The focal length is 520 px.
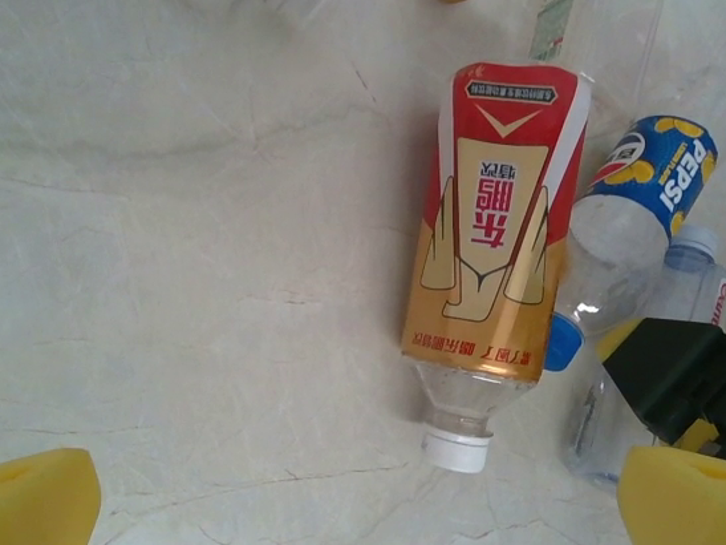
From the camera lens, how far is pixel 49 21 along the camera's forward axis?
0.191 metres

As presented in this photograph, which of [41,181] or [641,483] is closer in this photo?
[641,483]

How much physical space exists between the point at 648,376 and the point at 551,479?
0.096m

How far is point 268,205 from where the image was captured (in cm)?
23.3

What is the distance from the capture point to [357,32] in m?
0.259

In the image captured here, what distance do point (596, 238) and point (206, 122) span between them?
0.209 metres

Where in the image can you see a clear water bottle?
(701, 290)

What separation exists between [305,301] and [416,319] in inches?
2.01

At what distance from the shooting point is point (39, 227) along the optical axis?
0.187 meters

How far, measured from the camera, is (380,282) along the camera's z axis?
0.858 ft

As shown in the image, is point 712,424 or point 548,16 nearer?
point 712,424

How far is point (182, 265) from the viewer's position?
213mm

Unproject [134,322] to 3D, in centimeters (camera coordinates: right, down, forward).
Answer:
(-9.0, 2.0, 20.3)

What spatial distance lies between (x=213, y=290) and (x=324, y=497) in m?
0.110

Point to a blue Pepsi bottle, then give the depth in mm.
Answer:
(660,177), 292 mm

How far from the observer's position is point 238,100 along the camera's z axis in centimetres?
22.7

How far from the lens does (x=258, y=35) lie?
0.232 meters

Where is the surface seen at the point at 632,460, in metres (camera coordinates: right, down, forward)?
(0.047, 0.033, 0.090)

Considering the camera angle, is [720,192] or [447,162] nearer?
[447,162]
